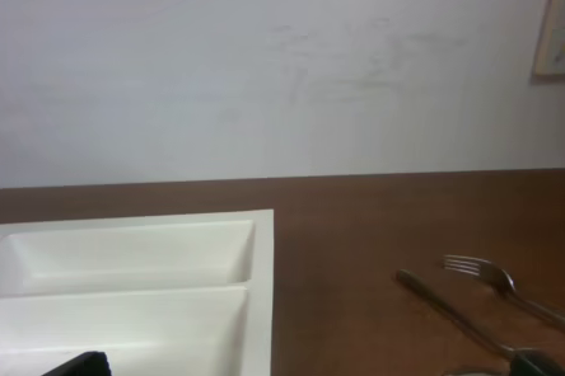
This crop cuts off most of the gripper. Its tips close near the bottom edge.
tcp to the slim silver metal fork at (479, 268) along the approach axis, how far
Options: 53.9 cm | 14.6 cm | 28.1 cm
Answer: 28.1 cm
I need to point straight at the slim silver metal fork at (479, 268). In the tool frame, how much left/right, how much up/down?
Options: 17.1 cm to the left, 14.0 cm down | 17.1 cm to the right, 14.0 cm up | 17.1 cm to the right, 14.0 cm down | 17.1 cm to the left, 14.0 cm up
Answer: 17.1 cm to the right, 14.0 cm down
